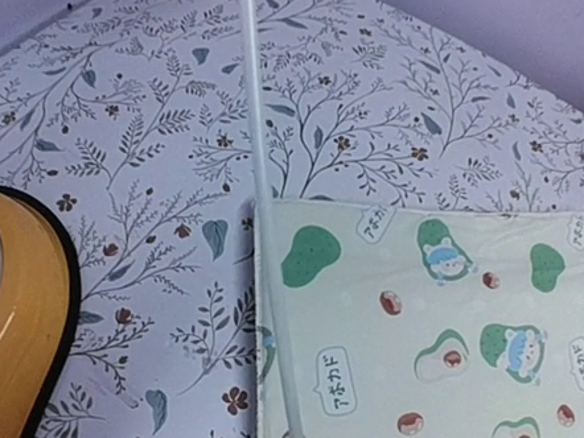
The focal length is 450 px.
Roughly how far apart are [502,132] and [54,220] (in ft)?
1.475

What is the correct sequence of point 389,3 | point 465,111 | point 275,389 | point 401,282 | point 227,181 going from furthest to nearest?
point 389,3, point 465,111, point 227,181, point 401,282, point 275,389

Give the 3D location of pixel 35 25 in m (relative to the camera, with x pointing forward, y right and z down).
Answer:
(0.457, -0.316, -0.237)

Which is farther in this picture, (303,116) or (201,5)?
(201,5)

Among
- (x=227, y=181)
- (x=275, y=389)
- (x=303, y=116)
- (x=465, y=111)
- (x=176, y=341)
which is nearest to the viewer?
(x=275, y=389)

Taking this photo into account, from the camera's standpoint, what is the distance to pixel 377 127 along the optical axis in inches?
16.71

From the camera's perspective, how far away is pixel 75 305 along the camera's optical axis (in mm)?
279

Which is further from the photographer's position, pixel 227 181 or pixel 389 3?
pixel 389 3

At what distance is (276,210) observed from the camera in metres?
0.330

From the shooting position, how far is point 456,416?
0.260 m

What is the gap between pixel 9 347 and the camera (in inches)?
8.96

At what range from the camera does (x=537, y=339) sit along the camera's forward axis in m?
0.296

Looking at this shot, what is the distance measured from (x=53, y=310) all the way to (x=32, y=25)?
392 millimetres

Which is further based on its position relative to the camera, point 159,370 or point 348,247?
point 348,247

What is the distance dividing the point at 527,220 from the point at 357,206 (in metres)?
0.159

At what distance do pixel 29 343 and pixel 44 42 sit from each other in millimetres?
360

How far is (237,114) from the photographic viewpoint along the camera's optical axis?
0.406 metres

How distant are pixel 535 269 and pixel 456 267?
0.076 meters

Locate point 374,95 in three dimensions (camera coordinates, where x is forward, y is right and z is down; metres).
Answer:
(0.453, 0.084, -0.129)

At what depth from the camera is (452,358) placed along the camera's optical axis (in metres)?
0.282

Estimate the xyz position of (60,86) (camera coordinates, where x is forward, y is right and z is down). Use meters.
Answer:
(0.401, -0.233, -0.134)

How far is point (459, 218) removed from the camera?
0.356 metres

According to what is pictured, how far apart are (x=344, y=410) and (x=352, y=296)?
0.078 metres
